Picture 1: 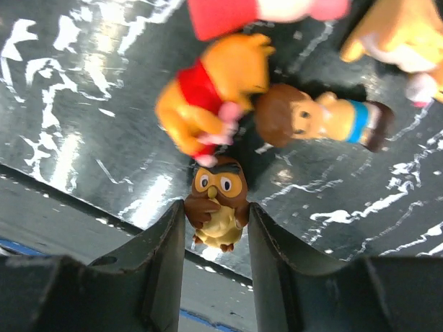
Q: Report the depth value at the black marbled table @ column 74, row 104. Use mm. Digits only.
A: 134
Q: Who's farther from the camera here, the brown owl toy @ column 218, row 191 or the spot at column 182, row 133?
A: brown owl toy @ column 218, row 191
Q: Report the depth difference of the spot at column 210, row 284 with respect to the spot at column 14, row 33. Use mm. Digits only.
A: 84
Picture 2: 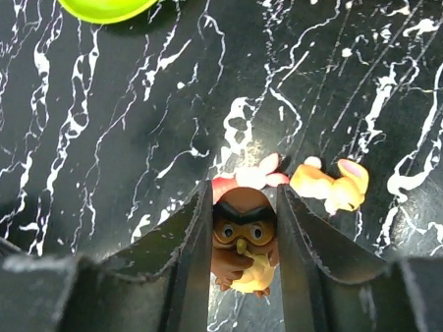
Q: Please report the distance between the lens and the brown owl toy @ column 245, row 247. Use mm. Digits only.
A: 137
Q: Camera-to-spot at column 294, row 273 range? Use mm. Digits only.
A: 83
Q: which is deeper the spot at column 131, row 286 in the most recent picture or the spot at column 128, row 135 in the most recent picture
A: spot at column 128, row 135 in the most recent picture
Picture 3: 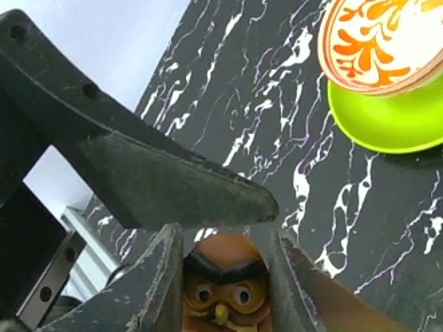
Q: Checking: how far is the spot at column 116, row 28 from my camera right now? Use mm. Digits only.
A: 682
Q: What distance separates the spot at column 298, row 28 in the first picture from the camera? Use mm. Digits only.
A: 109
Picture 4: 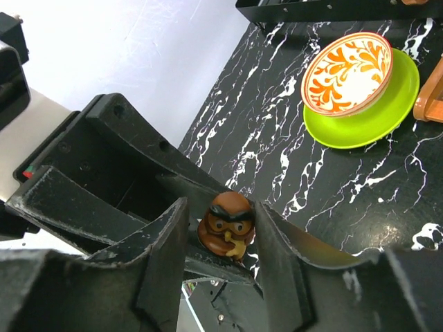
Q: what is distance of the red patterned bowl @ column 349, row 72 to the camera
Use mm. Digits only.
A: 377
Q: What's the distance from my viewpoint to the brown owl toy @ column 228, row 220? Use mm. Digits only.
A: 135
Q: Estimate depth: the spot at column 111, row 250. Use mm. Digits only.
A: 79
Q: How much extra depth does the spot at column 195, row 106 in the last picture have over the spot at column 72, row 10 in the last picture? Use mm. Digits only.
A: 195
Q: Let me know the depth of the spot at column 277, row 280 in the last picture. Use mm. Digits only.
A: 76
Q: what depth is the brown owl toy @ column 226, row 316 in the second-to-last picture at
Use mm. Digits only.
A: 137
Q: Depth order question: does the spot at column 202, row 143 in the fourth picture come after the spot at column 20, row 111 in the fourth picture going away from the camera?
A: yes
